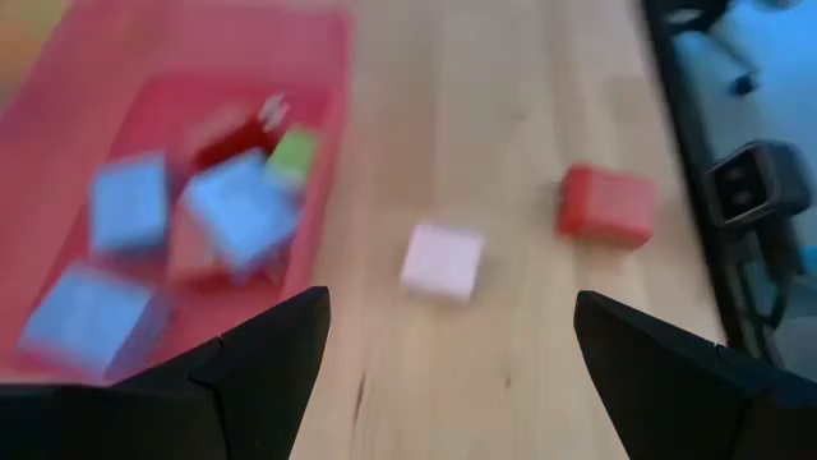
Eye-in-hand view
<question>How broad is the small red plastic block at x=608, y=198?</question>
<answer>5.9 cm</answer>
<question>So how far away from us is the small red plastic block at x=608, y=198 in this picture?</question>
<answer>27.3 cm</answer>
<question>Tell me the distance from the camera to the blue charger block at x=132, y=183.</question>
<answer>26.4 cm</answer>
